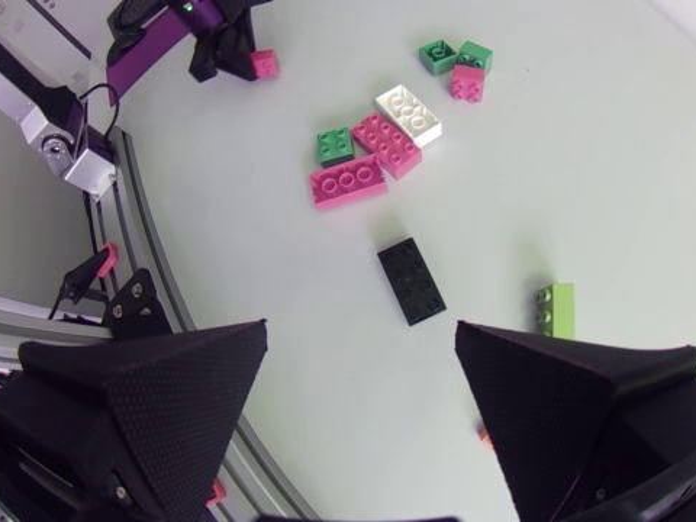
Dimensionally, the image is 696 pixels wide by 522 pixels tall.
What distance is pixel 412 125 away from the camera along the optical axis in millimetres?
275

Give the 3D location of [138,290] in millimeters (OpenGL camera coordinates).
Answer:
(-208, -32, -280)

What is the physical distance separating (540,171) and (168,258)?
1.296 feet

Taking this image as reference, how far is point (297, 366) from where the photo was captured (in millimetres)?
274

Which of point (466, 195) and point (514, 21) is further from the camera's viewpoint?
point (514, 21)

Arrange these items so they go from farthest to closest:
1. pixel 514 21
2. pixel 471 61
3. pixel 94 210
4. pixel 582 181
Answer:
pixel 94 210
pixel 514 21
pixel 471 61
pixel 582 181

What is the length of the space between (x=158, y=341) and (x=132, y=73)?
0.690 meters

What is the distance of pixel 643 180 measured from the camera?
225 mm

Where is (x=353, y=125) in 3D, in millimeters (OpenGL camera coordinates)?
(4, 136, -314)

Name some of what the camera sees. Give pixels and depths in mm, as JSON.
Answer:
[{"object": "lime brick", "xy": [557, 308], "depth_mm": 204}, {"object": "black brick", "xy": [412, 280], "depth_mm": 249}]

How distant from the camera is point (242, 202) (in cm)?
32.6

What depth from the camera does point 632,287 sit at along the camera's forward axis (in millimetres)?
213

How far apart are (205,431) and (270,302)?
22.2 centimetres

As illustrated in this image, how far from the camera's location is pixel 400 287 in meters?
0.249

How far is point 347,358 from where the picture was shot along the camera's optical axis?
0.872ft

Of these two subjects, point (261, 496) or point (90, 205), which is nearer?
point (261, 496)

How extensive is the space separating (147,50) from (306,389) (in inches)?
27.89

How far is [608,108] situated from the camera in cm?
24.9
